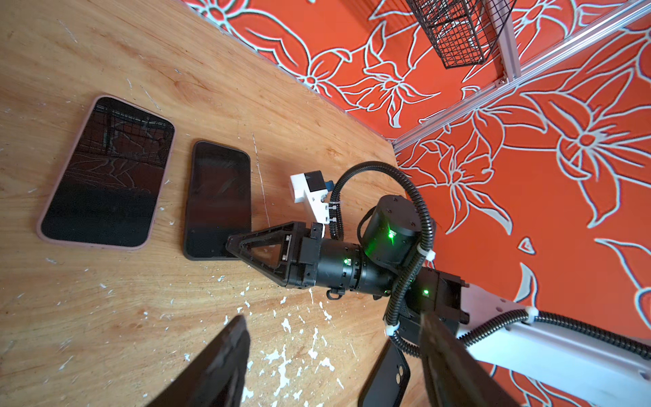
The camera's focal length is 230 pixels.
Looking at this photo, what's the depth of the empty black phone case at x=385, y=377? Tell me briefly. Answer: About 0.409 m from the camera.
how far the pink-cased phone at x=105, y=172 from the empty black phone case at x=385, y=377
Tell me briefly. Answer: About 0.491 m, straight-line.
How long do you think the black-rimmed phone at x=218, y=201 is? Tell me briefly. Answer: Maybe 0.149 m.
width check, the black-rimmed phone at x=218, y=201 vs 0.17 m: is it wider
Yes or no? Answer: no
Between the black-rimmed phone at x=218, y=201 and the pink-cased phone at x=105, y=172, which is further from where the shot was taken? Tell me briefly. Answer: The black-rimmed phone is further away.
